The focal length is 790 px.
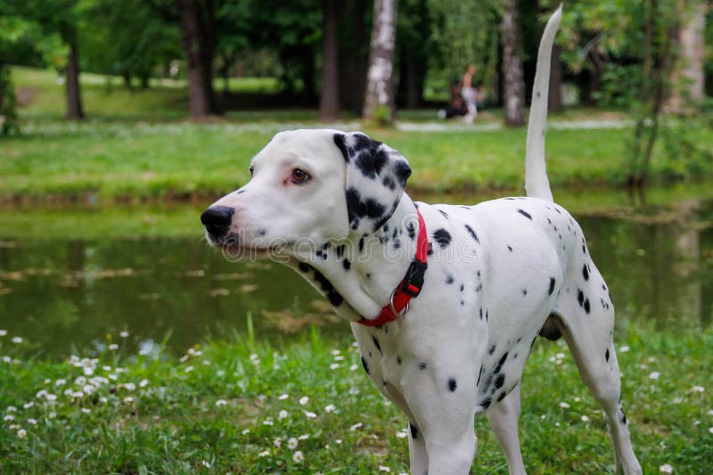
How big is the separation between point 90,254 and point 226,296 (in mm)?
2912

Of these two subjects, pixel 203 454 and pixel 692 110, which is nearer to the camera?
pixel 203 454

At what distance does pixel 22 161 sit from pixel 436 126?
11.0 meters

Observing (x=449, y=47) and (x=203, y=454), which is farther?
(x=449, y=47)

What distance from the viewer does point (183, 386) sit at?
4.77 metres

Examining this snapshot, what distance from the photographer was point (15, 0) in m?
18.0

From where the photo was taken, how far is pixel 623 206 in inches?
472

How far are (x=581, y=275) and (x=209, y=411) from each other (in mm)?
2314

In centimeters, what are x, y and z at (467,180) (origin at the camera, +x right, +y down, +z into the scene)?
(179, -92, 1273)

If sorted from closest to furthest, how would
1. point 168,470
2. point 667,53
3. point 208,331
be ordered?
point 168,470 < point 208,331 < point 667,53

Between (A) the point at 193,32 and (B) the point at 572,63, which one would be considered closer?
(B) the point at 572,63

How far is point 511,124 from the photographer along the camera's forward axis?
2097cm

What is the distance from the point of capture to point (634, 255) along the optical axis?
9.12 m

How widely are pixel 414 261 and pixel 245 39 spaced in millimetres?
29437

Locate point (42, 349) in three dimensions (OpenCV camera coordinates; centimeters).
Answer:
(-249, 89, 628)

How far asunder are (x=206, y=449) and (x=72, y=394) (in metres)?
1.12

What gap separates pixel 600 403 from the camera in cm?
334

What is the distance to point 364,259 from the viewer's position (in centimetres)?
244

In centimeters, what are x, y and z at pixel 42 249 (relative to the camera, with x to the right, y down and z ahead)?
(-409, 15, 1030)

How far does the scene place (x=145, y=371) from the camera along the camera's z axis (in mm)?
5043

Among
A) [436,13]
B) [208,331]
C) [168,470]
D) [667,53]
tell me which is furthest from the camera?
[436,13]

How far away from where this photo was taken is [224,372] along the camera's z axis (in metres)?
5.04

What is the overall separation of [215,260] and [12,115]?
1194 centimetres
